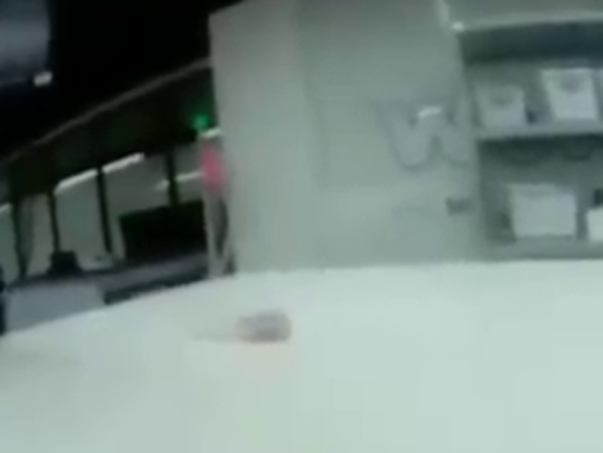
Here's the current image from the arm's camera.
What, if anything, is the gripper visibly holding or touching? The gripper is not visibly holding or touching anything.
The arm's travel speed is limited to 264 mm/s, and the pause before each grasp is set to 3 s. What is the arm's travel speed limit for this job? The arm's travel speed is limited to 264 mm/s.
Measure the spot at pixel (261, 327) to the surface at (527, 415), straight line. around 0.3 metres
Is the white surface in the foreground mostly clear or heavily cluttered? Mostly clear
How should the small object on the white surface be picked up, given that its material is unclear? Grip it gently and slowly
